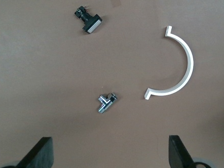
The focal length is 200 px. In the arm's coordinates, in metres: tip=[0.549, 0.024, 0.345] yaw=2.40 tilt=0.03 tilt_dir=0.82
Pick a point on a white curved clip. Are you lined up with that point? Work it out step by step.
White curved clip: pixel (190, 65)
Going straight down, the gripper lands at: (120, 74)
Error right in the image ≈ 0.179 m
Error up in the image ≈ 0.023 m
Image right, in the arm's axes = (cos(yaw), sin(yaw)) = (cos(2.40), sin(2.40)) = (-0.737, 0.675)
Image up, in the arm's axes = (-sin(yaw), cos(yaw)) = (-0.675, -0.737)
Move = error right × image right + error up × image up = 0.179 × (-0.737, 0.675) + 0.023 × (-0.675, -0.737) = (-0.147, 0.104) m
Goal = tip + move = (0.549, 0.024) + (-0.147, 0.104) = (0.402, 0.128) m
Length of the move = √((-0.147)² + 0.104²) = 0.180 m
Lined up (within 0.02 m)? 0.180 ≥ 0.02, so no
